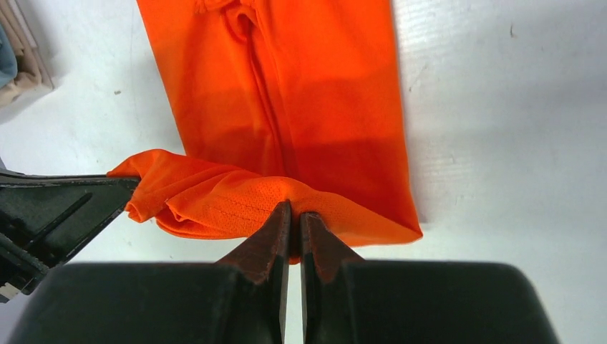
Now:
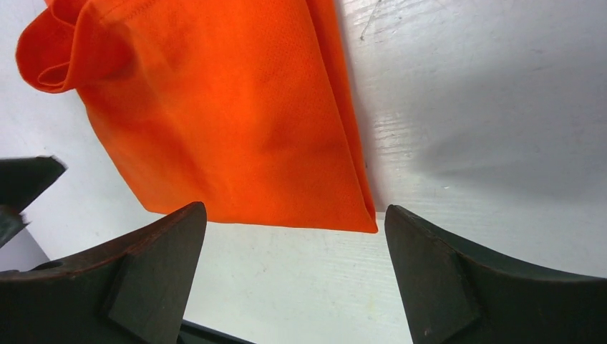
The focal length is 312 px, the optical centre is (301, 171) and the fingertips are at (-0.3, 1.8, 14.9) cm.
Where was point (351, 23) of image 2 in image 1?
[405, 79]
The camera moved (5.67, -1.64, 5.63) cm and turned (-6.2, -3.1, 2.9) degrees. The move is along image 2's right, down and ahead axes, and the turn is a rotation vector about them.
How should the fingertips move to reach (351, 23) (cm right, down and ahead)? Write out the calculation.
Same point in image 1: (405, 79)
Lens distortion: small
Corrected for the turn = (405, 79) rotated by (6.2, 3.1, -2.9) degrees = (423, 33)
Disparity in x = 423 - 351 = 72 px
Pixels from centre = 423 - 301 = 122 px
Depth = (focal length · move right - pixels from centre · move ahead) / disparity = (312 · 5.67 - 122 · 5.63) / 72 = (1769.04 - 686.86) / 72 = 1082.18 / 72 = 15.0 cm
Right of the camera = (x - centre x) · depth / focal length = (351 - 301) · 15.0 / 312 = 2.4 cm
Down from the camera = (y - centre y) · depth / focal length = (23 - 171) · 15.0 / 312 = -7.1 cm
Offset = (right, down, depth) - fingertips = (2.4, -7.1, 15.0) - (-0.3, 1.8, 14.9) = (2.7, -8.9, 0.1) cm
Is that point where the fingertips would close? no
